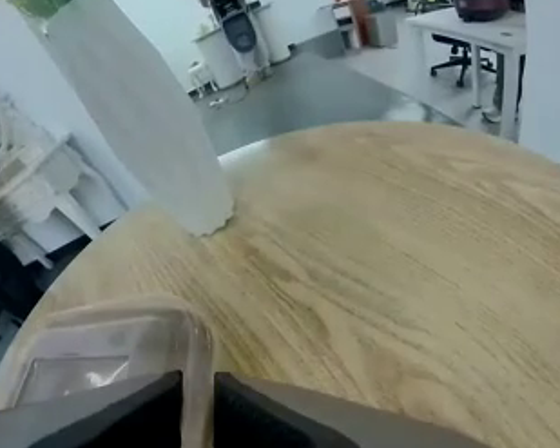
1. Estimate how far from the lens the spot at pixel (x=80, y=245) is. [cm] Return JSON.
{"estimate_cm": 168.6}
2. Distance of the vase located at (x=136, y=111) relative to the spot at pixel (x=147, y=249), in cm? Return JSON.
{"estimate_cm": 15.1}
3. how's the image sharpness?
soft and a bit blurry
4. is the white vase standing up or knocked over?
standing upright
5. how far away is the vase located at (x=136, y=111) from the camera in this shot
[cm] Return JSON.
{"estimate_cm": 16.2}
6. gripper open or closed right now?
looks closed, or nearly so
